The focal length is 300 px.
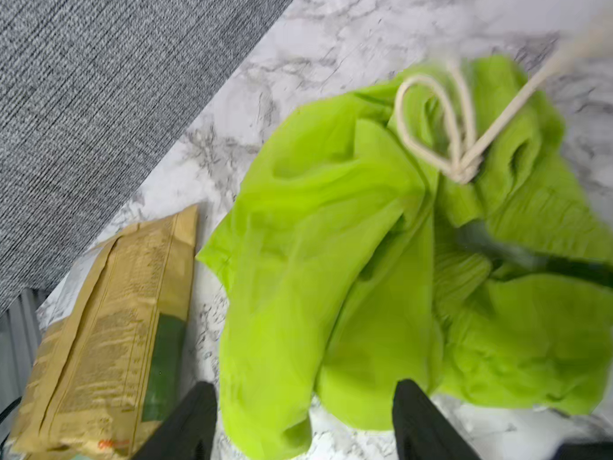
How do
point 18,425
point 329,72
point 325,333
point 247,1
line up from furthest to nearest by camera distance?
point 247,1 → point 329,72 → point 18,425 → point 325,333

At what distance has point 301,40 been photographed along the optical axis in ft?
1.445

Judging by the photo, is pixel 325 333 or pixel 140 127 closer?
pixel 325 333

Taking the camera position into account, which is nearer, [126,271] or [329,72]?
[126,271]

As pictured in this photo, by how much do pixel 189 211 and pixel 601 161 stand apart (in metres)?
0.402

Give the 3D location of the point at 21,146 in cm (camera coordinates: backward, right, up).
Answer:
(-41.2, -39.5, 10.8)

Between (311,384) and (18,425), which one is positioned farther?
(18,425)

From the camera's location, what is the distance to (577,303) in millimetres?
167

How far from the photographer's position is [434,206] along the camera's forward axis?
183 millimetres

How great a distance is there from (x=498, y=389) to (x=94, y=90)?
0.573 metres

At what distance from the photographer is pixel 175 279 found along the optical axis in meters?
0.327

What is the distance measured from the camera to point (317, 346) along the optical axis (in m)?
0.147

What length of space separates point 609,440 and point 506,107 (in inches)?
7.70

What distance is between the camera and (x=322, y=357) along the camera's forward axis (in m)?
0.148

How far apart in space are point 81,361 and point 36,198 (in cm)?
31.2

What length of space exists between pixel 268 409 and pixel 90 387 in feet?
0.635

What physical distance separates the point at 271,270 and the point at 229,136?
0.975 ft

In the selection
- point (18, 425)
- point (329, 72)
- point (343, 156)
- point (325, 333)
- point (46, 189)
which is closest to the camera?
point (325, 333)

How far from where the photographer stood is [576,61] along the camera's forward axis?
0.269 metres

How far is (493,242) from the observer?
19.9 centimetres

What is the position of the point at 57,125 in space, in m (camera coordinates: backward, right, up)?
(-0.428, -0.357, 0.141)

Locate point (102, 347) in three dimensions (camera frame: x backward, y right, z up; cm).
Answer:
(-27.6, -18.9, -10.2)

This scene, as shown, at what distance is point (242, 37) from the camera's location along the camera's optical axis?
1.758 feet
